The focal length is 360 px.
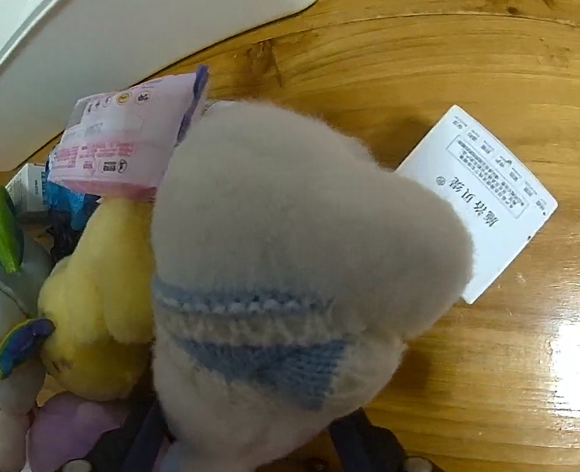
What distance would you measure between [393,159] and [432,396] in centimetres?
10.0

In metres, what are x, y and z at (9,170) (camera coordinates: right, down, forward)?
(-0.250, -0.074, 0.253)

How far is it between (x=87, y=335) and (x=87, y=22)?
0.132 meters

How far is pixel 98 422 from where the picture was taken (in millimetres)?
127

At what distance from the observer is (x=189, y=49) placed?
6.38 inches

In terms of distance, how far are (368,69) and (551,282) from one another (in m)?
0.115

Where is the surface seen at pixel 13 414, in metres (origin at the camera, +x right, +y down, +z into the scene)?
(-0.137, 0.083, 0.124)

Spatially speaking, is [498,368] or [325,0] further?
[325,0]

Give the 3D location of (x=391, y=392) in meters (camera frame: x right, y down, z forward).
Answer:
(0.046, 0.066, 0.142)

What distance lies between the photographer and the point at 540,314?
117mm

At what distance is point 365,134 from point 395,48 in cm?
4.4

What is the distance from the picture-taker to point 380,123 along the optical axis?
5.66 inches

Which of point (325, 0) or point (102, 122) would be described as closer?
point (102, 122)

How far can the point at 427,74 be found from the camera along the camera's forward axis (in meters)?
0.135

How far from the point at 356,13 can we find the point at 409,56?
3.4 cm

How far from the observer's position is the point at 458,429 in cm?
12.8

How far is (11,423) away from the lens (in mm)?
122

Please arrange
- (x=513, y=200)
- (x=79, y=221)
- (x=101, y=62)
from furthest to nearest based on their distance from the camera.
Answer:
1. (x=79, y=221)
2. (x=101, y=62)
3. (x=513, y=200)

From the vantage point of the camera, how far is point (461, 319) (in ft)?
0.429

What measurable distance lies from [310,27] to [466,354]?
161mm

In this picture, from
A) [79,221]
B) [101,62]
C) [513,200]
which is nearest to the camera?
[513,200]

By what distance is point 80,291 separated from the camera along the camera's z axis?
130mm
